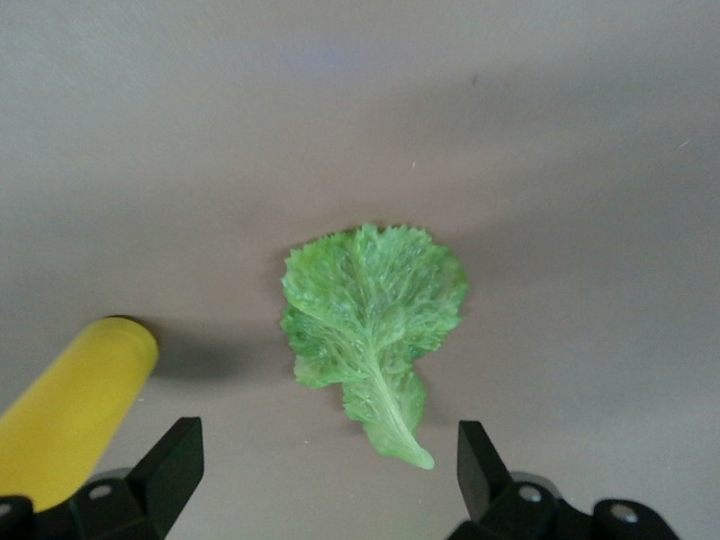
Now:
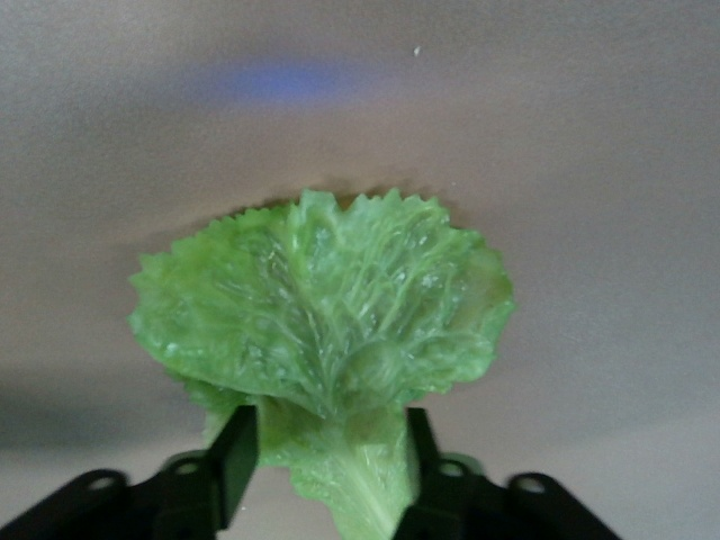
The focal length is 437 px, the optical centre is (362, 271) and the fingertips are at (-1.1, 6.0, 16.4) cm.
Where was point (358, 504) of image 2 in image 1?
[384, 416]
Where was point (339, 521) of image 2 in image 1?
[371, 429]
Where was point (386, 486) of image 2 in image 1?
[400, 407]
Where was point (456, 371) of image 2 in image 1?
[437, 323]
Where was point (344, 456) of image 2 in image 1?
[376, 376]
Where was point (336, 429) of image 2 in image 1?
[372, 355]
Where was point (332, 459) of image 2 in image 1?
[369, 380]
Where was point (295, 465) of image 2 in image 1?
[346, 384]
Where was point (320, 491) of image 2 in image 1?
[361, 406]
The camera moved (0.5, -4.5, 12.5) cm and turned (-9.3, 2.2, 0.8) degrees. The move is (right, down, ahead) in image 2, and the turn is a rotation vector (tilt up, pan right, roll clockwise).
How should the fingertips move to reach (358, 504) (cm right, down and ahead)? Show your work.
In image 1: (384, 416)
Lens distortion: small
With the camera's turn undone = (384, 416) rotated by (9.3, -2.2, -0.8) degrees = (368, 340)
Parallax in y = 340 - 504 = -164 px
Pixels from centre = 340 - 271 = 69 px
Depth = (focal length * move down - pixels from centre * move ahead) / parallax = (437 * (-4.5) - 69 * 12.5) / (-164) = (-1966.5 - 862.5) / (-164) = -2829 / (-164) = 17.2 cm
Right of the camera = (x - centre x) * depth / focal length = (358 - 362) * 17.2 / 437 = -0.2 cm
Down from the camera = (y - centre y) * depth / focal length = (504 - 271) * 17.2 / 437 = 9.2 cm
Offset = (right, down, depth) - fingertips = (-0.2, 9.2, 17.2) - (-1.1, 6.0, 16.4) = (0.9, 3.2, 0.8) cm
Between the fingers? no
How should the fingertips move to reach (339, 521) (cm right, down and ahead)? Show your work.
In image 1: (371, 429)
Lens distortion: small
With the camera's turn undone = (371, 429) rotated by (9.3, -2.2, -0.8) degrees = (356, 353)
Parallax in y = 353 - 521 = -168 px
Pixels from centre = 353 - 271 = 82 px
Depth = (focal length * move down - pixels from centre * move ahead) / parallax = (437 * (-4.5) - 82 * 12.5) / (-168) = (-1966.5 - 1025) / (-168) = -2991.5 / (-168) = 17.8 cm
Right of the camera = (x - centre x) * depth / focal length = (339 - 362) * 17.8 / 437 = -0.9 cm
Down from the camera = (y - centre y) * depth / focal length = (521 - 271) * 17.8 / 437 = 10.2 cm
Offset = (right, down, depth) - fingertips = (-0.9, 10.2, 17.8) - (-1.1, 6.0, 16.4) = (0.2, 4.2, 1.4) cm
Between the fingers? no
